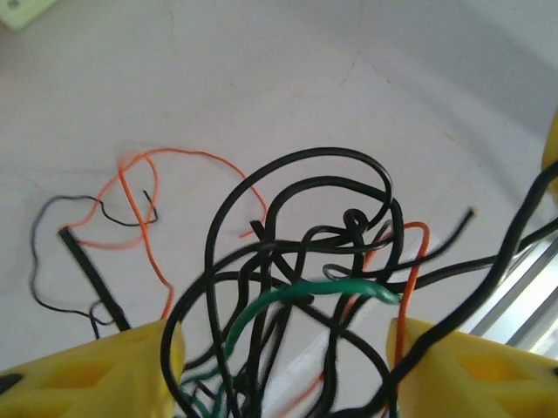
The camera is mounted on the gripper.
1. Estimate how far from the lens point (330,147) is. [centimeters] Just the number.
27.9
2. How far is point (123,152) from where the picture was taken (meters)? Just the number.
0.260
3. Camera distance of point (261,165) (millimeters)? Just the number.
274
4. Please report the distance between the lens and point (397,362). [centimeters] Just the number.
8.7
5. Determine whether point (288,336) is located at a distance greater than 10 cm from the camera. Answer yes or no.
yes
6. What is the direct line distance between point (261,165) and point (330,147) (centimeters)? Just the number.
5.8
